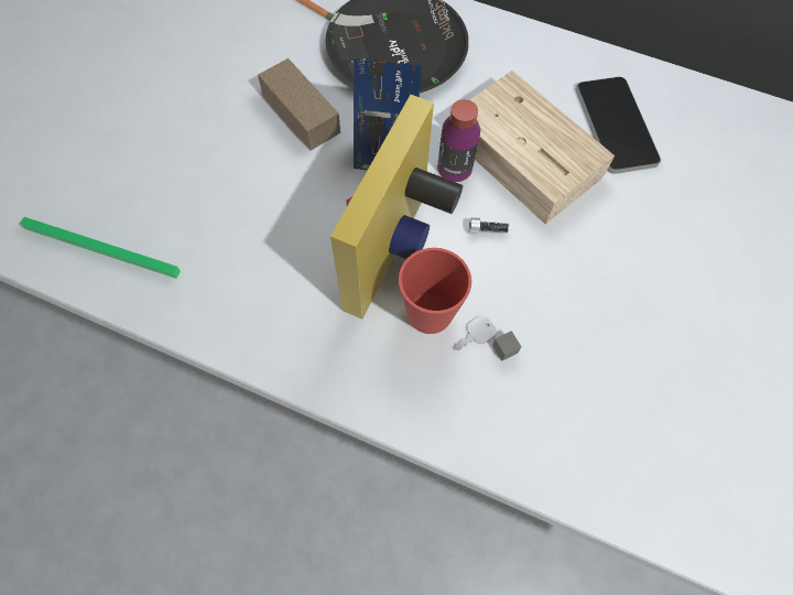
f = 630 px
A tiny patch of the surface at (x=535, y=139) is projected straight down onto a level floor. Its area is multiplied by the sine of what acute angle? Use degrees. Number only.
90
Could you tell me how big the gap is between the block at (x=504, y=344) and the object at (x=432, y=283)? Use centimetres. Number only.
4.9
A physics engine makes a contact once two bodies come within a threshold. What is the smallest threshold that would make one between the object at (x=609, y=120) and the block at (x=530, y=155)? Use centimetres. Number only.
1.2
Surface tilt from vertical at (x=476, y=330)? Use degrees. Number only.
90
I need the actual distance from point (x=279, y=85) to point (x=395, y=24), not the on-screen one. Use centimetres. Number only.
20.7
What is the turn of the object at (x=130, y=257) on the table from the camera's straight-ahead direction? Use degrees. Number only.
73
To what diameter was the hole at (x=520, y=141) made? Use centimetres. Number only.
1.3
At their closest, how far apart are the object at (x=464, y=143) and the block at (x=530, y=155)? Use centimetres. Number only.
0.5
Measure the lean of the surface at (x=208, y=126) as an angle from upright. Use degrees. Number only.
90
